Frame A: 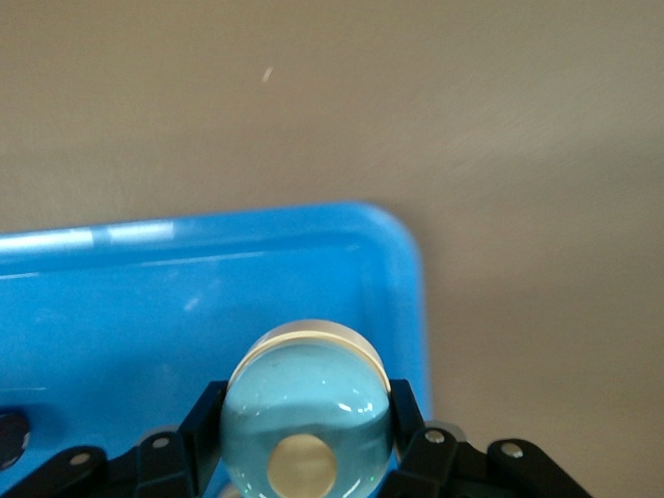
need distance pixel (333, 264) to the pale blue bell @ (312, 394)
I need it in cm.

10.6

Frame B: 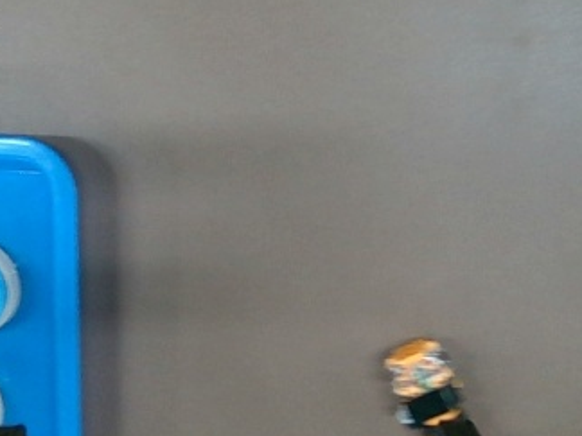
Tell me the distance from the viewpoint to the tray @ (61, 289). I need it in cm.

42.5

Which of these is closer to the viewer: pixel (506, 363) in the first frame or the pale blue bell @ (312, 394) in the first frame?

pale blue bell @ (312, 394) in the first frame

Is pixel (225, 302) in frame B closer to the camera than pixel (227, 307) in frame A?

no

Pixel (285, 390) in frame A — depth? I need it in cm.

12.4

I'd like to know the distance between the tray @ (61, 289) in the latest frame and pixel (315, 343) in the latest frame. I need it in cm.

16.1

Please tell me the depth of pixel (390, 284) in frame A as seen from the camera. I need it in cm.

19.8

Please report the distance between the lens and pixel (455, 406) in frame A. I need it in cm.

23.8

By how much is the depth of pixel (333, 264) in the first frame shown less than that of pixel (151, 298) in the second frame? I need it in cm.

23.0

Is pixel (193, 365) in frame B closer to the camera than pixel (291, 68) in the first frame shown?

no

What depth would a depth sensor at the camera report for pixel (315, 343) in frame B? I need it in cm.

44.8

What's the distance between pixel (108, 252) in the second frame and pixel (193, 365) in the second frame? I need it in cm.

9.2

